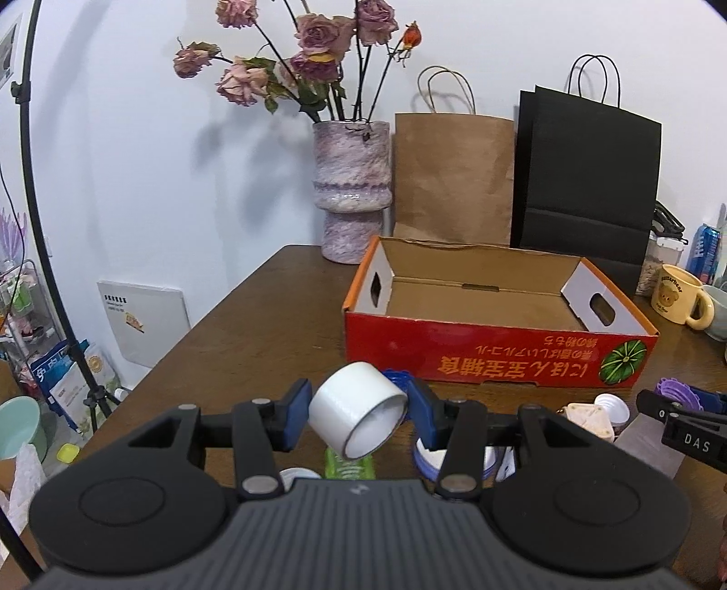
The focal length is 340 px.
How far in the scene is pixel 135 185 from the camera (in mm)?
717

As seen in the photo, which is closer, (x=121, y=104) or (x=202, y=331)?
(x=202, y=331)

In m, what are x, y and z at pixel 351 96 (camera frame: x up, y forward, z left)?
(0.381, 0.543, 0.017)

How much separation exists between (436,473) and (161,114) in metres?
0.88

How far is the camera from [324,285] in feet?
1.67

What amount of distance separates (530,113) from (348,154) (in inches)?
11.92

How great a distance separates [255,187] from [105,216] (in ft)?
1.83

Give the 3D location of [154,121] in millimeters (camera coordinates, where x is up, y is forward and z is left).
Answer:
(442, 625, 502)

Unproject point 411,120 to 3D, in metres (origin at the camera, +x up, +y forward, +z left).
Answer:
(0.309, 0.513, -0.086)

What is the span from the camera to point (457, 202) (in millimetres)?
530

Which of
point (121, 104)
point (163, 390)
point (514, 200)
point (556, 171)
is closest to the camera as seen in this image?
point (163, 390)

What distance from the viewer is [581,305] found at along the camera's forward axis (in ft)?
1.35

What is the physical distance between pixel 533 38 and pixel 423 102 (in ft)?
0.85

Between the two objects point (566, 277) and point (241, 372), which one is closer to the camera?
point (241, 372)

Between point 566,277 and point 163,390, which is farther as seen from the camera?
point 566,277

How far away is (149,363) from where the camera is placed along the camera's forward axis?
39.98 inches

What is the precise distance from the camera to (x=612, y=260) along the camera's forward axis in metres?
0.46

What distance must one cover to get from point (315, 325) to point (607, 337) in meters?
0.33

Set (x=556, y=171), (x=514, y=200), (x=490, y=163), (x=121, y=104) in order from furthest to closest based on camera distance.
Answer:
1. (x=121, y=104)
2. (x=514, y=200)
3. (x=490, y=163)
4. (x=556, y=171)

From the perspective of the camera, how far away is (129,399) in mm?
276

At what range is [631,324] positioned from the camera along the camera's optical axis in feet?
0.98

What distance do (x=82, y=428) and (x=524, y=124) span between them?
160.5 cm

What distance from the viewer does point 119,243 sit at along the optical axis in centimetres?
81.7
